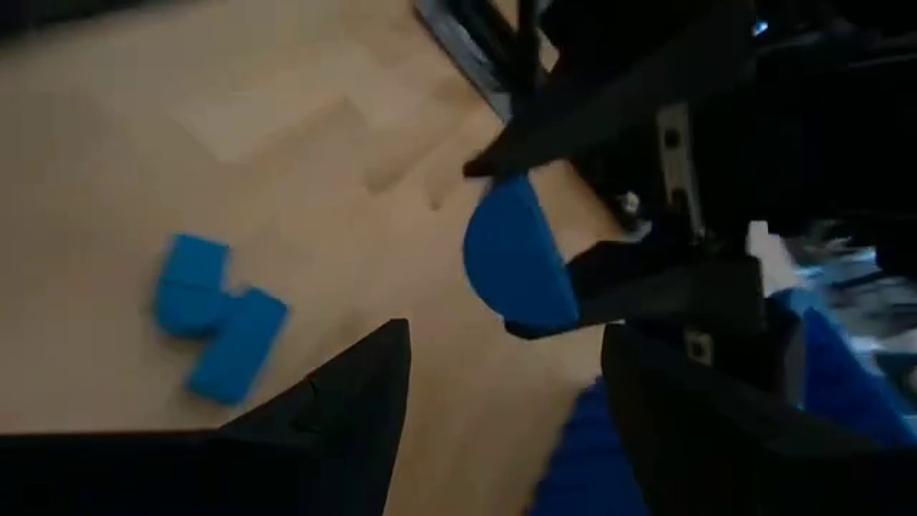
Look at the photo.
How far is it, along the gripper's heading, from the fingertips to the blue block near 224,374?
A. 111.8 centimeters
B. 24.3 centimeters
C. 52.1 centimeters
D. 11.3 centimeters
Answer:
D
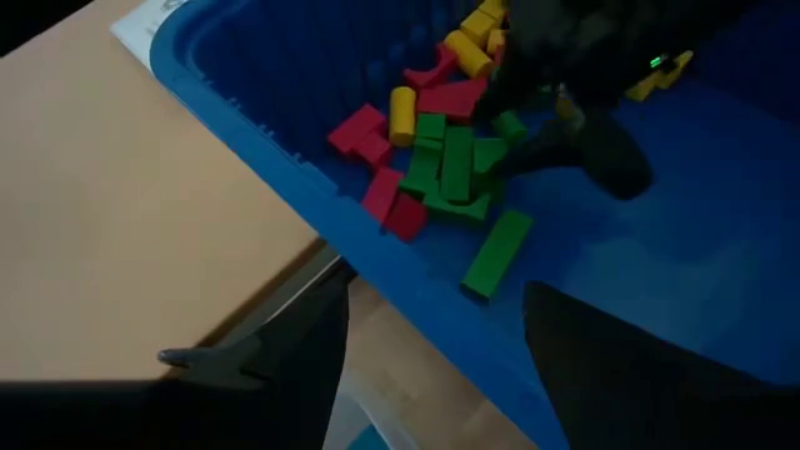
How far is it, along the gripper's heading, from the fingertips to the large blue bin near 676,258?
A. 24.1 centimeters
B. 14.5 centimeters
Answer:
A
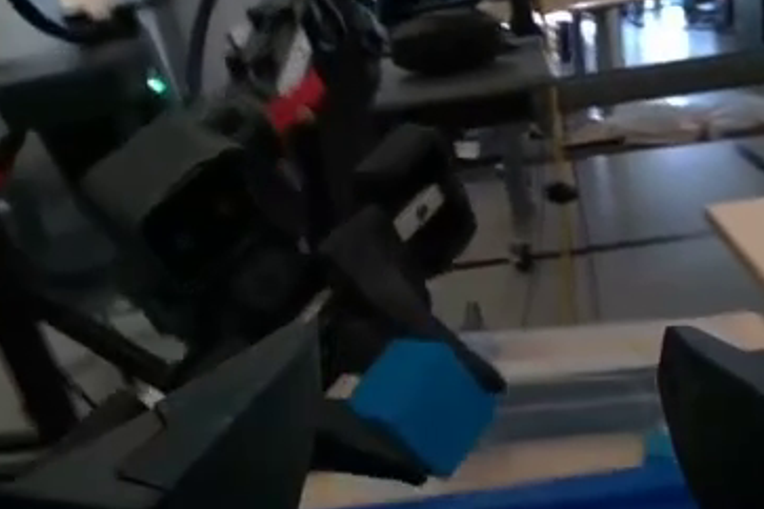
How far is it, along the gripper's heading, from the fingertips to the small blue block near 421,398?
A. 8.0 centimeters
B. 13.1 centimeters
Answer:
A
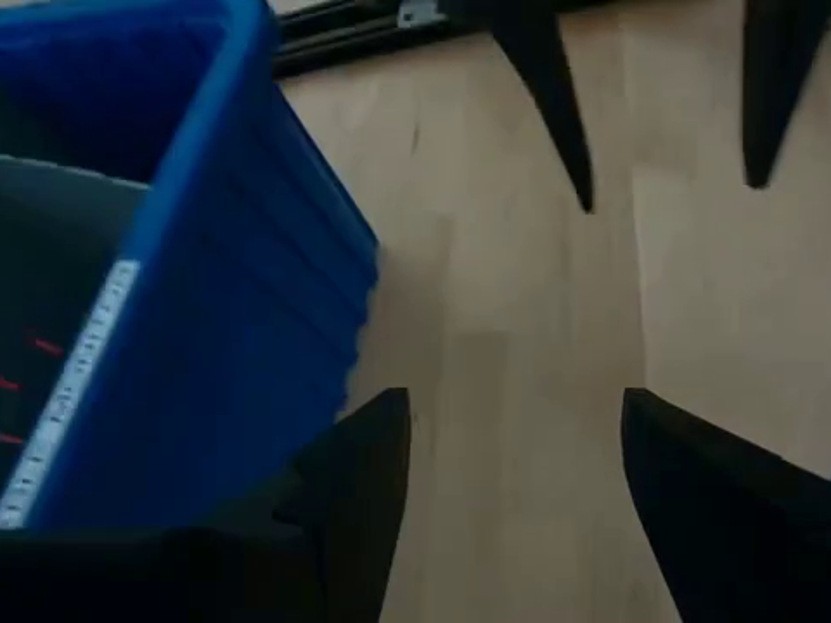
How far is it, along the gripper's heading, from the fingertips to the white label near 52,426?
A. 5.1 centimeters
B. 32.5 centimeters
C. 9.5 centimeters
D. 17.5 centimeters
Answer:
A
